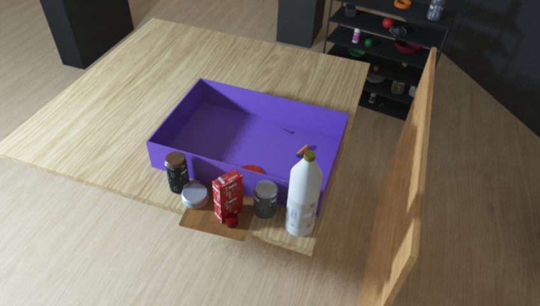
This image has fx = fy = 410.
How far apart are the cylinder at 232,220 and the jar at 177,171 in real space, point to point in cm? Roughly is fine. Number only.
23
The box at 228,194: more than 230 cm from the lens or not? Write 1 for yes and 0 for no.
0
How far apart are the can at 265,199 and the box at 228,194 in real space, point to point in cm? Roughly is fine. Number only.
11
How long would a straight line from the spot at 194,171 to the spot at 265,72 be in cm? Roughly is fine. Number only.
71
what is distance of the can at 265,199 to the camera
[cm] Roughly is fine. Number only.
120
From where this photo was taken, how far away is the cylinder at 232,220 in cm? Roughly is fine. Number only.
123
